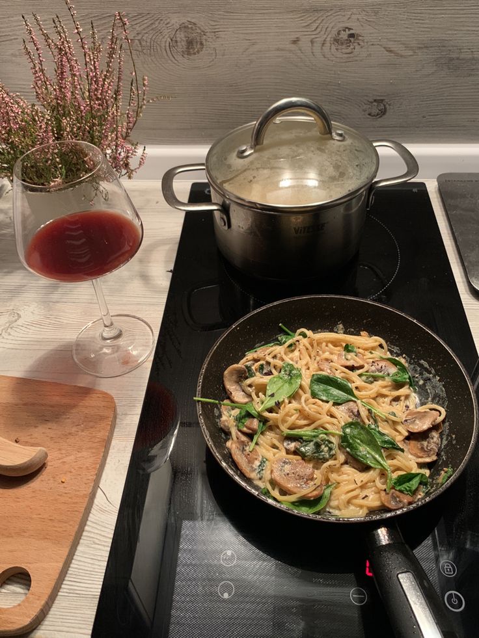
1. Need to know the nearer one: the glass pot lid at 292,159 or the red wine at 82,245.
the red wine
2. What depth would a depth sensor at the camera report for the mushroom slice at 295,476? (Unit: metres)
~0.624 meters
3. Compute the depth of the wine glass at 81,242 in camera coordinates. (Unit: metres)
~0.641 meters
4. From where this photo was taken, how far away is the spaghetti pasta at 319,423? (Unit: metres)
~0.670 meters
5. By how much does the camera's distance to the spot at pixel 214,31 exceed its distance to the spot at pixel 386,434? (Unit: metres)
~0.191 meters
6. Can you see whether the spot at pixel 465,272 or the spot at pixel 30,423 is farther from the camera?
the spot at pixel 465,272
7. What is the direct line distance between the red wine at 82,245 and the glass pot lid at 292,159? (Unit: metres)
~0.231 meters
